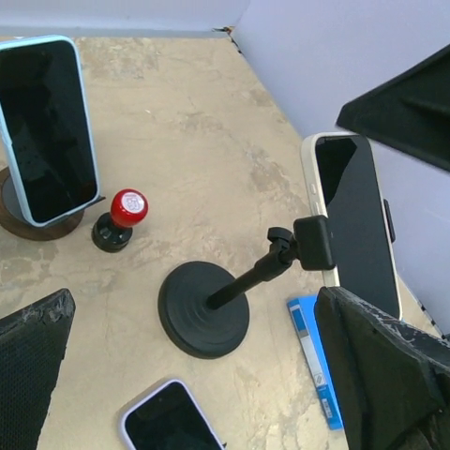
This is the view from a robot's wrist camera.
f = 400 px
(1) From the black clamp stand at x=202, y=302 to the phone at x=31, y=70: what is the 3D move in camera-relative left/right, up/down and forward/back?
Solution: Left 11.9 cm, up 20.0 cm, back 15.3 cm
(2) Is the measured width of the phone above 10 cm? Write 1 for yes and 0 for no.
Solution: 0
